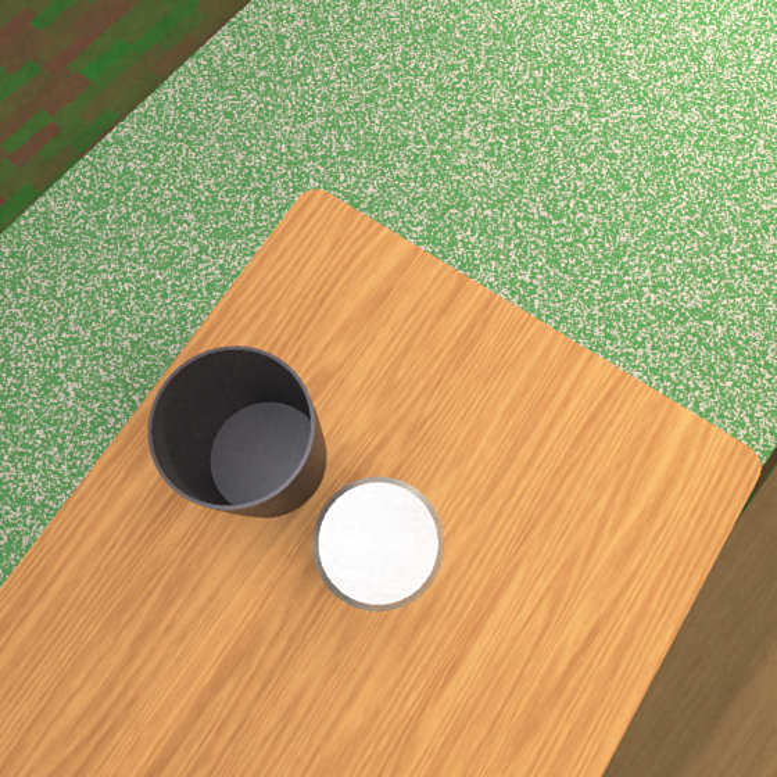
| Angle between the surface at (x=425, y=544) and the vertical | 90° |
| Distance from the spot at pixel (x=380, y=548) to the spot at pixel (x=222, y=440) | 17.6 cm |
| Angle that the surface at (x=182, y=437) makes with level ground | 89° |
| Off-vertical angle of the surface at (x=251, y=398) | 4° |
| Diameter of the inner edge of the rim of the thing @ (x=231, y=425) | 8.8 cm |
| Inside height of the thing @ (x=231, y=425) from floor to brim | 12.2 cm |
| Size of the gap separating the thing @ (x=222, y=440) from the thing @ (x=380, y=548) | 2.0 cm |
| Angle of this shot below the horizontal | 76° |
